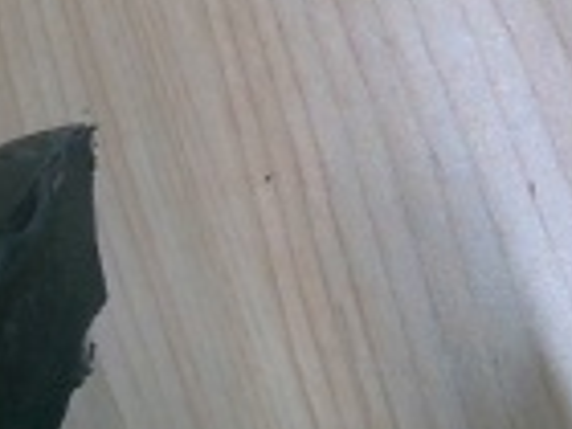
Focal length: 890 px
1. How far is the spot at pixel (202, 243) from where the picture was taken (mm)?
About 159 mm from the camera.
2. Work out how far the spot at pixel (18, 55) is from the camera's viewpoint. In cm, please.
Close to 17.6 cm.
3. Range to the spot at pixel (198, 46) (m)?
Depth: 0.172 m.
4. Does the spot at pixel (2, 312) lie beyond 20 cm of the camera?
nope
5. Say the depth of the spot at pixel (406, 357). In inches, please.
5.9 in from the camera.
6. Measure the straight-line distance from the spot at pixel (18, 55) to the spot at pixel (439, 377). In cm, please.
Close to 10.2 cm.
